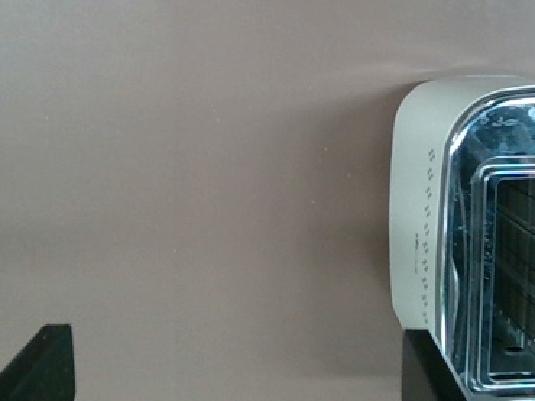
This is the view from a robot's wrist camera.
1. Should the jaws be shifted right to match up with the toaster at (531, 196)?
yes
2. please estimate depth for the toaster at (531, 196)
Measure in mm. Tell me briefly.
Around 371 mm.
